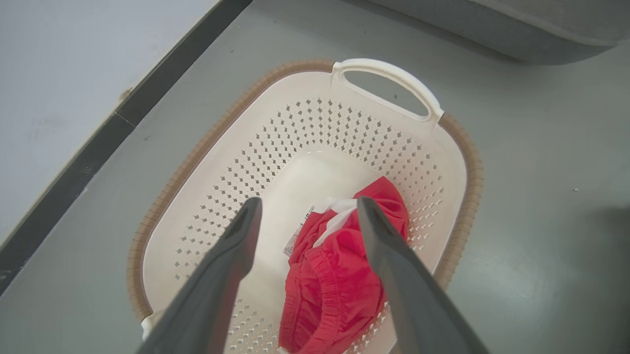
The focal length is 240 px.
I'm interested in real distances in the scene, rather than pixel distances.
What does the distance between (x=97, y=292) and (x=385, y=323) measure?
401mm

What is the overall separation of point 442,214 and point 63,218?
55.4 centimetres

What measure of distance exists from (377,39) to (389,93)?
0.424ft

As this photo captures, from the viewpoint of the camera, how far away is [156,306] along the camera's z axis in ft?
0.679

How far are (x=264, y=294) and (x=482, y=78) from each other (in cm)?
48.1

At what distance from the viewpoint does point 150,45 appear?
37.6 cm

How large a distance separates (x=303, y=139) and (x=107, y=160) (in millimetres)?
356

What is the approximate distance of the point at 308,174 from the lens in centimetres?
36.4

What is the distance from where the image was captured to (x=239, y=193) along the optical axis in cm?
31.1

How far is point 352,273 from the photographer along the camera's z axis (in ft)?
0.708

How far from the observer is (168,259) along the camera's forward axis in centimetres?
23.9

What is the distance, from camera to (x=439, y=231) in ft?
0.662

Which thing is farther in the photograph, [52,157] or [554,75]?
[554,75]

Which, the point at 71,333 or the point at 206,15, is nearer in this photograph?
the point at 71,333

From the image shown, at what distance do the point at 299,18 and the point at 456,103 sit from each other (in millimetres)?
355

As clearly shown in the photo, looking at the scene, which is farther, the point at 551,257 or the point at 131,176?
the point at 131,176

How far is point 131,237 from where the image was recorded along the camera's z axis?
1.175 ft

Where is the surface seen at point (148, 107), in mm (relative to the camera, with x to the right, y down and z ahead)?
(-303, -114, 427)

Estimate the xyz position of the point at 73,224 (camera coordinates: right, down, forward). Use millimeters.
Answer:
(-394, 88, 370)

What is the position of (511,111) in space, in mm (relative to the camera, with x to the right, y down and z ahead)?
(308, -93, 370)

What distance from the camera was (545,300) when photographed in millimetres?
279
